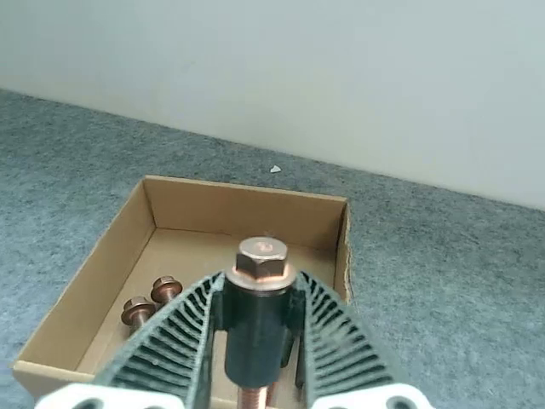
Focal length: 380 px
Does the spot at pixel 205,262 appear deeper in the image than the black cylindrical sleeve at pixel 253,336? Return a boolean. true
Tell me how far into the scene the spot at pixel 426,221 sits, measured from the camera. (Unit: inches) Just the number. 13.2
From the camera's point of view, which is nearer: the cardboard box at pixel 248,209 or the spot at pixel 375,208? cardboard box at pixel 248,209
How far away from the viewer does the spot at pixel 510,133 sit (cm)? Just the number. 31.8
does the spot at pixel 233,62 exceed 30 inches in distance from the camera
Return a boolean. false
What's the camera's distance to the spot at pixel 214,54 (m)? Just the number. 0.369
